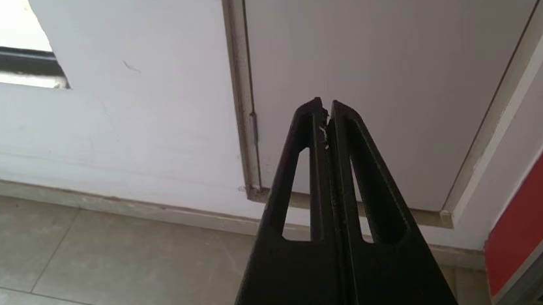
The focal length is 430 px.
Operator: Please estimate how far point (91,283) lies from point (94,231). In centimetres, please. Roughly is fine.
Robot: 17
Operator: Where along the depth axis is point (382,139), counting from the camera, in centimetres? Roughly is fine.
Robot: 98
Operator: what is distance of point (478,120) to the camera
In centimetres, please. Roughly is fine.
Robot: 88
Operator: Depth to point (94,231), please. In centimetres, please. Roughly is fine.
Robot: 137
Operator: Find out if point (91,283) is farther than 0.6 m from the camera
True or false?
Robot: true
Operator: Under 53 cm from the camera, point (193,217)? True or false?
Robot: false
